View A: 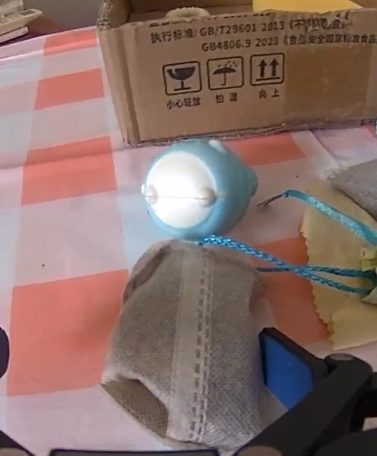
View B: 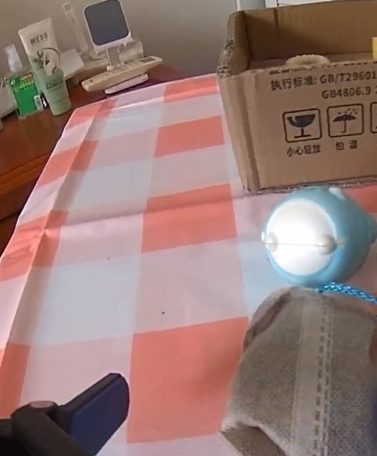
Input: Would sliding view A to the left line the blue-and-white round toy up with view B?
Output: no
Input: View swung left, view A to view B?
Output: yes
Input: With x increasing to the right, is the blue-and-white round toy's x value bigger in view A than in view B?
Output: no
